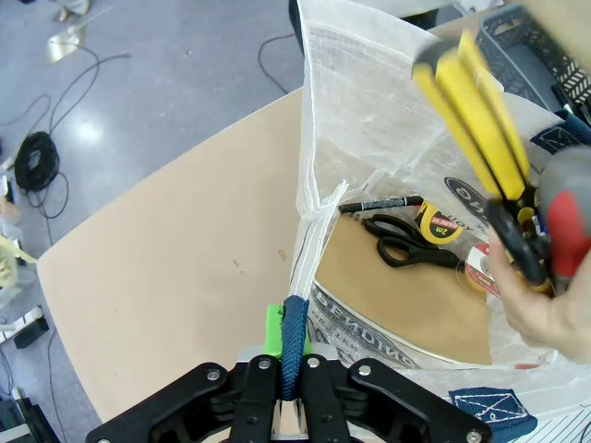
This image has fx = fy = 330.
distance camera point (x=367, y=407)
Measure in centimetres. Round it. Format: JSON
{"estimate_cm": 10}
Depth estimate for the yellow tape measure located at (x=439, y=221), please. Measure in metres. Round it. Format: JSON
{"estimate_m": 0.33}
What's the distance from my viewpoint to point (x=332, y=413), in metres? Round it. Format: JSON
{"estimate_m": 0.08}
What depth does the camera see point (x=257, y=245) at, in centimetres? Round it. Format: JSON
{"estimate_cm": 41}
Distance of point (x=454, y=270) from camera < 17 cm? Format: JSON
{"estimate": false}
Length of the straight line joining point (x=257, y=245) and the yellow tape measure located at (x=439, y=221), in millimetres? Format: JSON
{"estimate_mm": 213}
